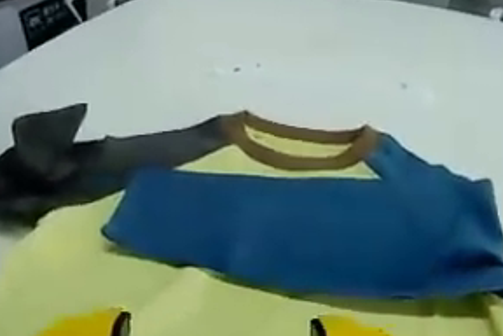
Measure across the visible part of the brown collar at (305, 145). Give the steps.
Physical size ≈ 13.3 cm
Endpoints: (227, 136), (371, 153)
Size in pixels = √((371 − 227)² + (153 − 136)²) = 145 px
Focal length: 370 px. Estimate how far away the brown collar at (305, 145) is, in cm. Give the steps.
Depth = focal length × physical size ÷ size in pixels = 370 × 13.3 ÷ 145 = 33.9 cm
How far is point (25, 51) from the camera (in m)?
1.967
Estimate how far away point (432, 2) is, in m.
1.486
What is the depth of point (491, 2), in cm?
142.4
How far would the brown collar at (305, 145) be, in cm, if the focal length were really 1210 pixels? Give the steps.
Depth = focal length × physical size ÷ size in pixels = 1210 × 13.3 ÷ 145 = 111.0 cm
